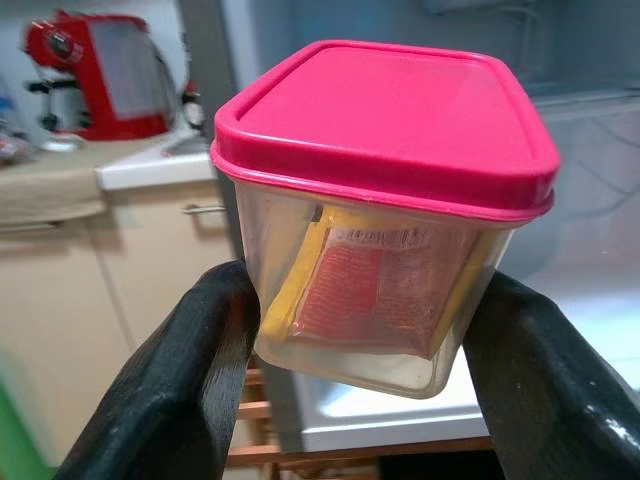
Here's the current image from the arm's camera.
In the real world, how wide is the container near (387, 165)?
The container near (387, 165): about 5.0 centimeters.
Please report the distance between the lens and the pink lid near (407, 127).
Maybe 7.6 centimeters.
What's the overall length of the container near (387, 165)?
About 10.4 centimeters.
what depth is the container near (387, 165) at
It's roughly 6.3 centimeters from the lens.
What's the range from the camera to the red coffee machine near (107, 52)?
About 92.4 centimeters.
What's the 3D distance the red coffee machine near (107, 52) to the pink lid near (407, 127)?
About 107.4 centimeters.
